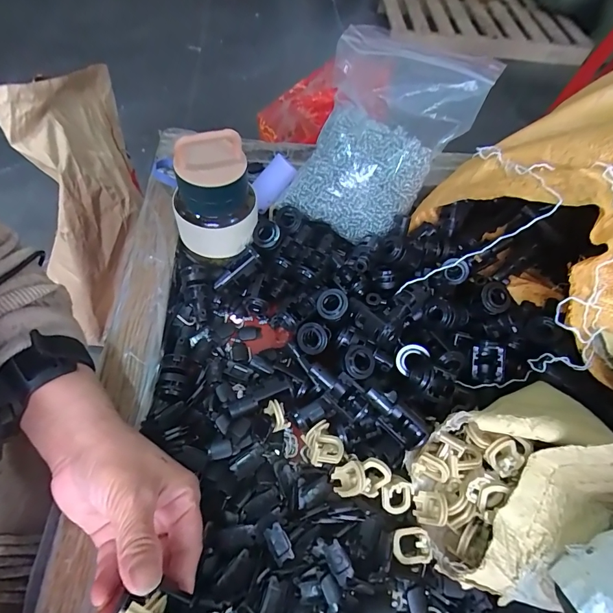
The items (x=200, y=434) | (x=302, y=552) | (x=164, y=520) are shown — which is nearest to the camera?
(x=164, y=520)

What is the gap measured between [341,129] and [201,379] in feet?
0.887

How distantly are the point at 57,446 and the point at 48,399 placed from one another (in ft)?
0.098

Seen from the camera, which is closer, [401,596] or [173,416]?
[401,596]

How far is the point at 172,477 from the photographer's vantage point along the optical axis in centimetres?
23.6

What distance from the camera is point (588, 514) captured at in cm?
25.7

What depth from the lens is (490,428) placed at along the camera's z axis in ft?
0.819

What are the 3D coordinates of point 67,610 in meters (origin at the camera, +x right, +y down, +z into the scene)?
(-0.147, 0.187, 0.230)

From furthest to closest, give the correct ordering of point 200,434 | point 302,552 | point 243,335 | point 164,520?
point 243,335
point 200,434
point 302,552
point 164,520

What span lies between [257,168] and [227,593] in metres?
0.395

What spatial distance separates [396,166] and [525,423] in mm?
243

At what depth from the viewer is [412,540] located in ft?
0.872

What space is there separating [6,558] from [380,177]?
0.417 m

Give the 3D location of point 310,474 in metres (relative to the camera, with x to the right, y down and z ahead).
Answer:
(0.003, 0.127, 0.282)

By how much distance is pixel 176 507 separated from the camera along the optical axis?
23.1cm

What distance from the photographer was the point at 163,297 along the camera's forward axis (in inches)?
13.73

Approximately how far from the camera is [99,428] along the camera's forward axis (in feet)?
0.752

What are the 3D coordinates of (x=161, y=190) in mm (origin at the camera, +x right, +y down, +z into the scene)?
(-163, -131, 419)

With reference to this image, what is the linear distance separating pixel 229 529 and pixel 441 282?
268 millimetres

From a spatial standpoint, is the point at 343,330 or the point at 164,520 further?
the point at 343,330

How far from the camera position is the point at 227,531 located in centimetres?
25.2

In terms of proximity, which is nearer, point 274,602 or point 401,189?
point 274,602

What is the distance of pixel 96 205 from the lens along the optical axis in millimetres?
745
